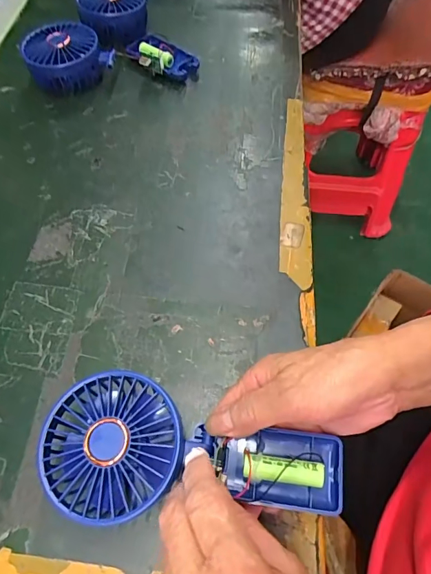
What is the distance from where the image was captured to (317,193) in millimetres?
1098

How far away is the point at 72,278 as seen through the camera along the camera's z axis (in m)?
0.357

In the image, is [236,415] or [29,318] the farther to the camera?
[29,318]

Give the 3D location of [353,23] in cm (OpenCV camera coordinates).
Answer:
(27.1, -51.9, 80.1)

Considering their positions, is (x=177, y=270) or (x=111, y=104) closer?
(x=177, y=270)

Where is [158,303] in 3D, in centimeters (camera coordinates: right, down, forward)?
(-4.8, 1.4, 34.3)

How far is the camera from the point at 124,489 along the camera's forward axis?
236 millimetres

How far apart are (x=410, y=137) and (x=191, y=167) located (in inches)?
31.12

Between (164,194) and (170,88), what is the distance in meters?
0.160

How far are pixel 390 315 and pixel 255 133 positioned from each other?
1.743ft

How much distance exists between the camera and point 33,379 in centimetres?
31.2

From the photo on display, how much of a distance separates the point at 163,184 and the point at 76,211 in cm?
8.8

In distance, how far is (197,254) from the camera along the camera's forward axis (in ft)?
1.203

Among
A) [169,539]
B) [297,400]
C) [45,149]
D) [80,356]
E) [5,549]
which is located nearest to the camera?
[169,539]

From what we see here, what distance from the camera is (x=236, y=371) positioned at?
31.3cm

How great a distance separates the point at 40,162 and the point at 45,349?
21.6cm

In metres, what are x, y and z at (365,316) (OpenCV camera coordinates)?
(0.285, 0.055, 0.773)

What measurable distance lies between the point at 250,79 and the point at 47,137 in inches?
9.54

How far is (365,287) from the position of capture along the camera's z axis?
4.066 ft

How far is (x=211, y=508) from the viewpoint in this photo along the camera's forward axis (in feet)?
0.629

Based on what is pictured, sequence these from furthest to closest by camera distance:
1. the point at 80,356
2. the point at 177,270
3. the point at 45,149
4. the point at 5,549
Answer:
the point at 45,149 > the point at 177,270 > the point at 80,356 > the point at 5,549

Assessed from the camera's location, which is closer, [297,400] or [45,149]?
[297,400]

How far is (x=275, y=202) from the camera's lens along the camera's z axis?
0.392 meters
